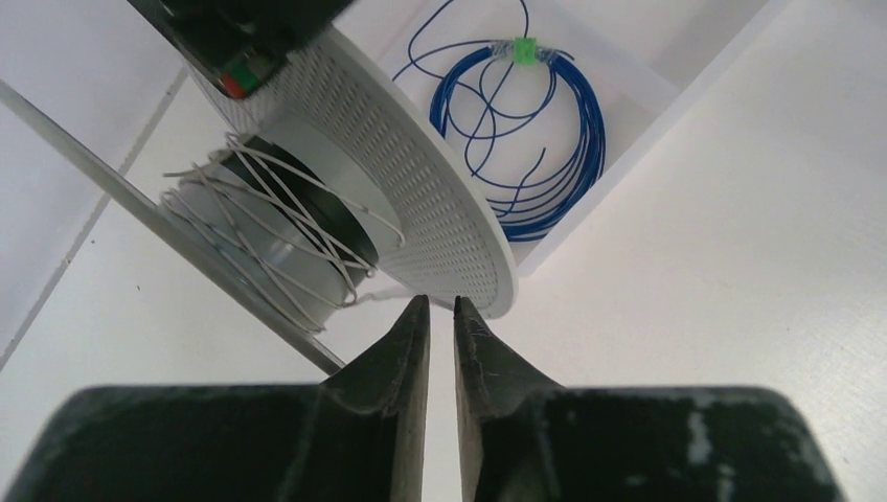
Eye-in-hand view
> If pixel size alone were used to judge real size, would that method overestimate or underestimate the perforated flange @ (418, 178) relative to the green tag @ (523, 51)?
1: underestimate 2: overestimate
2
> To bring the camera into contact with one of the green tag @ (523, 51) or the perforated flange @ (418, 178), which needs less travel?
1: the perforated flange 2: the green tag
1
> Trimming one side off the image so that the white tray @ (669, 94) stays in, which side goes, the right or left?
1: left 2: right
1
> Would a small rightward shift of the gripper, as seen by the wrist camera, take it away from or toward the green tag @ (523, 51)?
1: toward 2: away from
1
